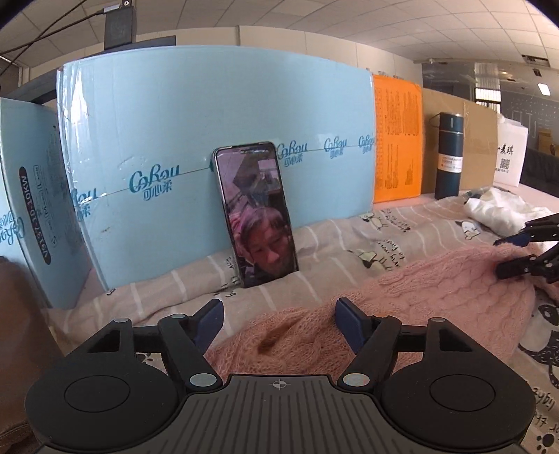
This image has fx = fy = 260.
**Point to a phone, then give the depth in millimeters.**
(256, 213), 286 mm

